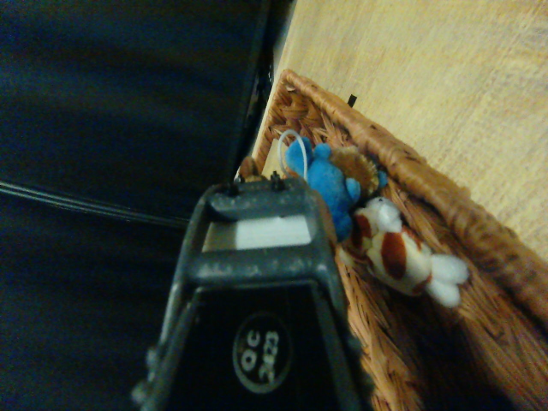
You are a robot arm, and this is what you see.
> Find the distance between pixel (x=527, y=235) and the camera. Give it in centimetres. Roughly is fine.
About 11 cm.
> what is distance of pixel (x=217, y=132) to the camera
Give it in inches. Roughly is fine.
Its depth is about 22 in.
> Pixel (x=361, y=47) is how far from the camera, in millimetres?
Approximately 246 mm.
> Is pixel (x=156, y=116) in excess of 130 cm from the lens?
Nope.
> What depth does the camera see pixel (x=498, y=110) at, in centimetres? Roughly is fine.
Somewhere near 12 cm.
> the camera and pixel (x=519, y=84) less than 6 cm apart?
Nope.
